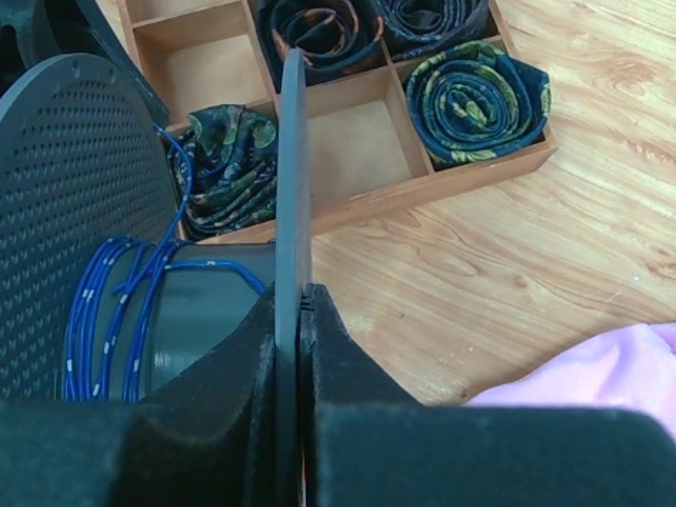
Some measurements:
How far back from the lens is the spot at column 352, row 190? Roughly is fine. Answer in a sentence.
Its depth is about 18 in.

The spot at column 630, row 327 or the spot at column 157, row 56, which one's closer? Answer in a sentence.
The spot at column 630, row 327 is nearer.

depth of the spot at column 548, row 142
Roughly is fine. Tell me briefly.
16 in from the camera.

Tell me how far into the scene the spot at column 429, row 199 sits, measured from the camera. Roughly is fine. Tell me briefly.
About 17 in.

How far is the spot at column 628, row 2 from me, looking through this camera? Roughly is fine. Tell me briefly.
Close to 19 in.

Tell me the distance from the camera to the spot at column 456, row 14. Roughly is fine. Answer in a sentence.
I'd estimate 17 in.

